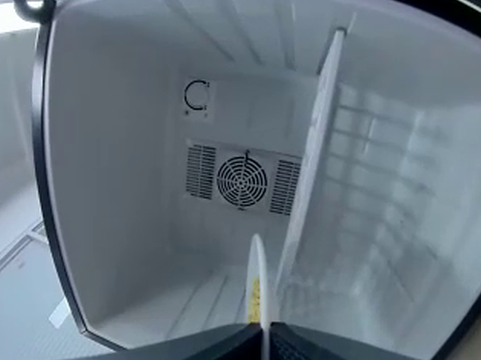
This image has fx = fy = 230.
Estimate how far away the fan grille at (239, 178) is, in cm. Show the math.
Actual span ~ 8.4 cm
Edge pixels: (223, 162), (261, 200)
Span in pixels = sqrt((261 - 223)**2 + (200 - 162)**2) = 54 px
Distance = focal length * actual span / span in pixels = 230 * 8.4 / 54 = 35.8 cm
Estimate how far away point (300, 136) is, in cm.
33.2
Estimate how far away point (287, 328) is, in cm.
9.7
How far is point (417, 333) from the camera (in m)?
0.226
